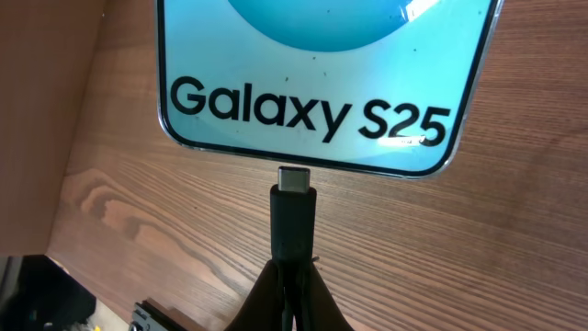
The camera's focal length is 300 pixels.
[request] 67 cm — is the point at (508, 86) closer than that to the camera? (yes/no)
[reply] yes
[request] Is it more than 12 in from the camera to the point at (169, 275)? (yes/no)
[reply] yes
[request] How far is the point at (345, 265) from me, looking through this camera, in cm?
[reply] Around 34.6 cm.
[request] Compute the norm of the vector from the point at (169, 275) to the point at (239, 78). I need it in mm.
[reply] Just about 508 mm.
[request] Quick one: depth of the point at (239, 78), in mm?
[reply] Roughly 65 mm from the viewpoint.
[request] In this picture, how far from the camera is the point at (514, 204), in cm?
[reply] Close to 27.4 cm.
